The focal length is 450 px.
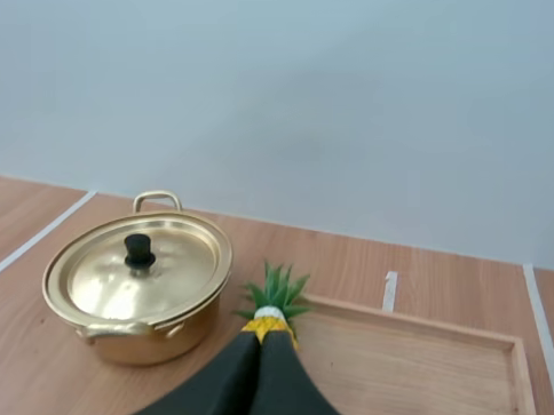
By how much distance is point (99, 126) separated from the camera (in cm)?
61.6

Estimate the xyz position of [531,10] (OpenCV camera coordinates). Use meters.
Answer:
(0.233, -0.181, 0.394)

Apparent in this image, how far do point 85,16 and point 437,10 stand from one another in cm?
39.1

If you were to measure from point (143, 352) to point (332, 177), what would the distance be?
29.4 cm

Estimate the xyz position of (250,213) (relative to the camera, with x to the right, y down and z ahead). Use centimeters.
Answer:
(-3.6, 0.9, 61.8)

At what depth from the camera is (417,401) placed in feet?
1.19

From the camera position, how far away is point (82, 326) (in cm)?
36.1

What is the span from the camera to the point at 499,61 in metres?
0.42

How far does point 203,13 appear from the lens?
49.1 centimetres

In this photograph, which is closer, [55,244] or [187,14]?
[187,14]

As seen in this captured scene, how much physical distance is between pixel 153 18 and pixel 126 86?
97mm

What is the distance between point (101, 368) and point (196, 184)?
0.914 ft

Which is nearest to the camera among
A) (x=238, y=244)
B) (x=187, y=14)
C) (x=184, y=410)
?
(x=184, y=410)

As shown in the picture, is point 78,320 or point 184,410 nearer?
point 184,410

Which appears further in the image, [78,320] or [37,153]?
[37,153]

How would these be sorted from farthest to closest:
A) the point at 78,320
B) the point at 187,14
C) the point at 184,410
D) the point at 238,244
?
the point at 238,244 > the point at 187,14 > the point at 78,320 > the point at 184,410

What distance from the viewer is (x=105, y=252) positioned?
0.44 m

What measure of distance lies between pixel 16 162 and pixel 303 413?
751 millimetres

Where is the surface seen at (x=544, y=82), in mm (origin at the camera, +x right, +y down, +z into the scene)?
(263, -124, 421)

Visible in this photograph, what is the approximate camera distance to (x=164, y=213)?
0.49 meters

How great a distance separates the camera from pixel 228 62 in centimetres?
51.2

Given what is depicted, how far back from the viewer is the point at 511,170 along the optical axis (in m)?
0.48

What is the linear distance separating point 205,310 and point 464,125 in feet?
1.08
